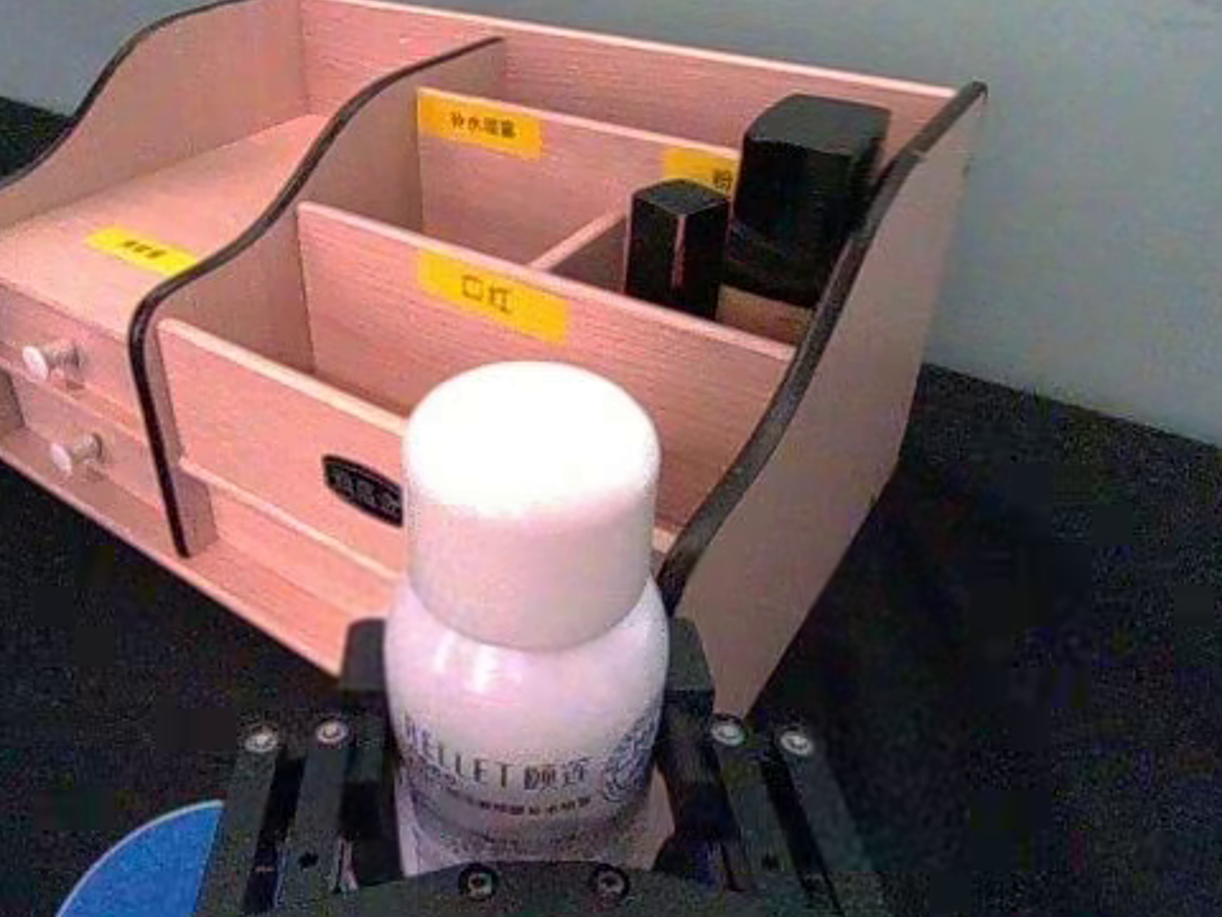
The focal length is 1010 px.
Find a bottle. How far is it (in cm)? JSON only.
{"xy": [528, 622], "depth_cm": 12.2}
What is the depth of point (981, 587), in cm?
30.4
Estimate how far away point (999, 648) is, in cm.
28.3
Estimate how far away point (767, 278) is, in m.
0.244
